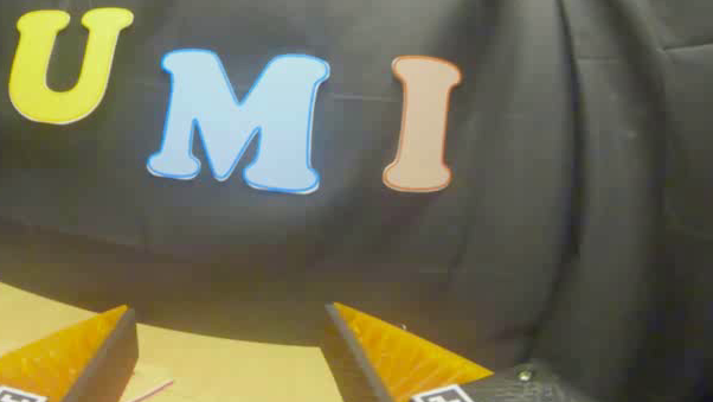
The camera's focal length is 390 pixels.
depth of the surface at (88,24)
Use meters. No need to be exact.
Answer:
0.59 m.
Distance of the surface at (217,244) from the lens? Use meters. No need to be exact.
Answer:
0.70 m.
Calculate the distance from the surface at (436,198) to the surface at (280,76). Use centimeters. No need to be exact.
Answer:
43 cm.
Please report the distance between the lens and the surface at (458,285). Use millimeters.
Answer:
801 mm.
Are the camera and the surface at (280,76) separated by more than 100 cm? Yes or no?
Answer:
No.
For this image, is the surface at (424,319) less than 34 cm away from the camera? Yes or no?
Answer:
No.
